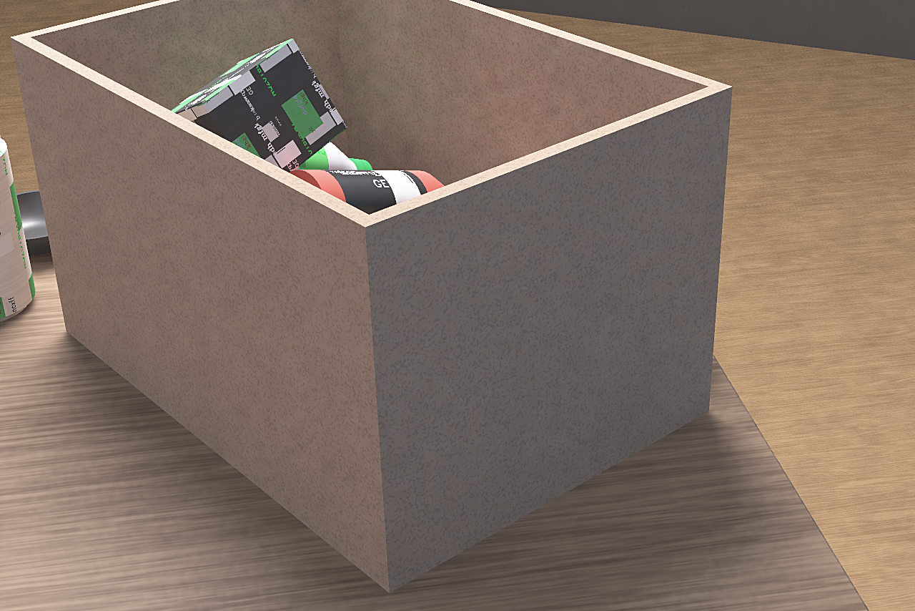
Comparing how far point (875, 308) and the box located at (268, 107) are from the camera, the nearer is the box located at (268, 107).
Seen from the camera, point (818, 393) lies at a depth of two thousand three hundred sixty-one millimetres.
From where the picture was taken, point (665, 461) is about eight hundred fifty-seven millimetres away.
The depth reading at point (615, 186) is seven hundred sixty millimetres.
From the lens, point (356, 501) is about seven hundred fifty-three millimetres away.
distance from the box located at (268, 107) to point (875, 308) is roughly one thousand nine hundred eighty-seven millimetres
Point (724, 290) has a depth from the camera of two thousand six hundred seventy-eight millimetres.
